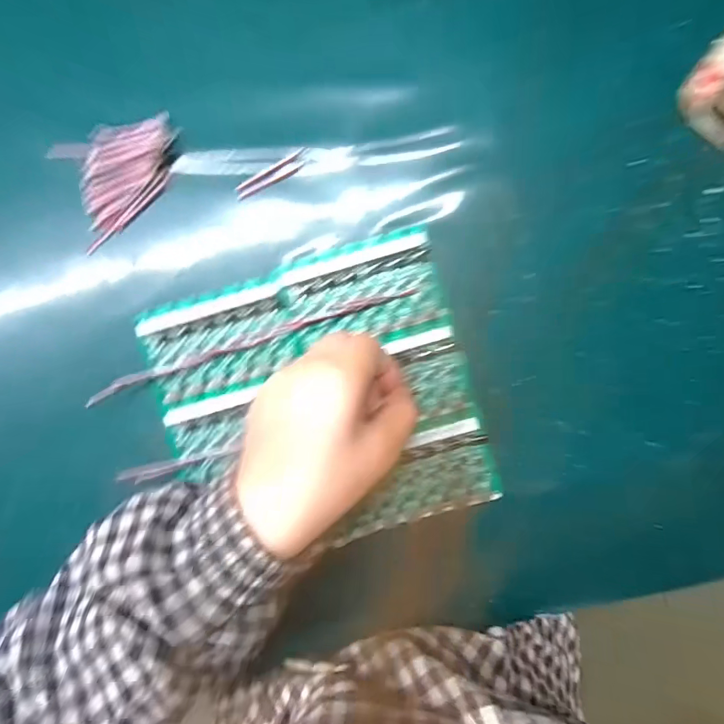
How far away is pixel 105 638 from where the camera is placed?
0.20 m

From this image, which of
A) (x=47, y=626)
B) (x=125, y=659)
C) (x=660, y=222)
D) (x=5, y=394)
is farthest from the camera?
(x=5, y=394)

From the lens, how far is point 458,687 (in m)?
0.22

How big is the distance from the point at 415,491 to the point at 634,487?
5.75 inches

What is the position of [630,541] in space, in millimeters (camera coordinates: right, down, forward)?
(179, 119, 274)

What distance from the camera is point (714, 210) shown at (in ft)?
0.88

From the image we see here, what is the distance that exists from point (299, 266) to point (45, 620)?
0.809 feet

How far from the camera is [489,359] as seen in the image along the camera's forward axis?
277 millimetres

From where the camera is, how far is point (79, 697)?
0.655 ft

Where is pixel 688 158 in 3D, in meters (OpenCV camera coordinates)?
(0.211, -0.131, 0.265)

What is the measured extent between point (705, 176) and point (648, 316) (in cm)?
9.5

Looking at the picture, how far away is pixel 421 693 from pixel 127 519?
185mm

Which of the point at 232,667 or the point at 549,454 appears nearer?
the point at 232,667

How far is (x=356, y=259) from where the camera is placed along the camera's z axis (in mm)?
271

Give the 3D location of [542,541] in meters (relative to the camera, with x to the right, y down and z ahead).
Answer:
(0.123, 0.122, 0.279)

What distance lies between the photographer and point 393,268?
0.27m

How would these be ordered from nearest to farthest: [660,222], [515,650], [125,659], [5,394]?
[125,659] → [660,222] → [515,650] → [5,394]

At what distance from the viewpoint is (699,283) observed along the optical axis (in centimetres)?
27.0

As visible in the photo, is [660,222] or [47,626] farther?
[660,222]

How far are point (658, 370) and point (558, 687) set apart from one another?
246mm

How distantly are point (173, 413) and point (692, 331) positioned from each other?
13.90 inches

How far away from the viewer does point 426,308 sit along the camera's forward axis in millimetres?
275

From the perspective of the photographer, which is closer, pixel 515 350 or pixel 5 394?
pixel 515 350
